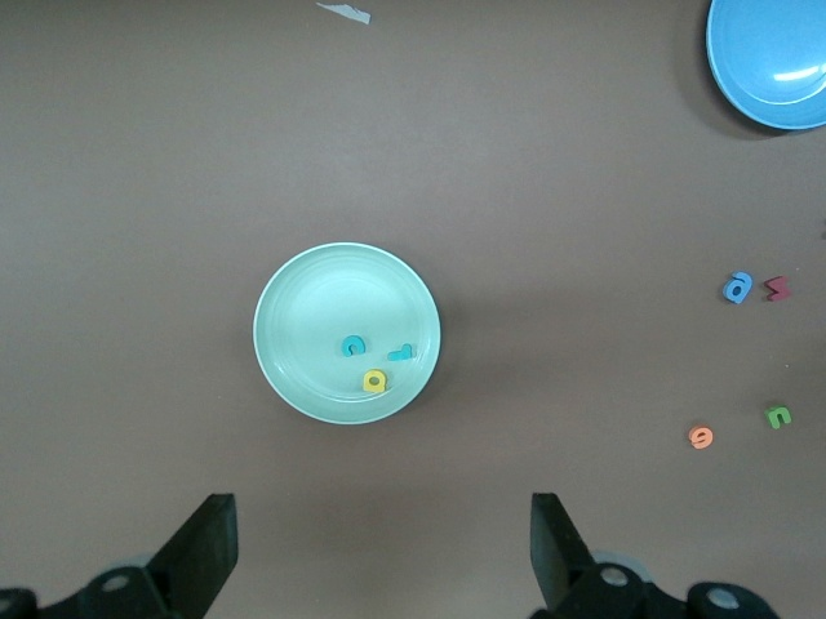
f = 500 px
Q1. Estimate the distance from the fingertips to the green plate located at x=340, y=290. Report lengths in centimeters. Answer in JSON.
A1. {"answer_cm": 39.6}

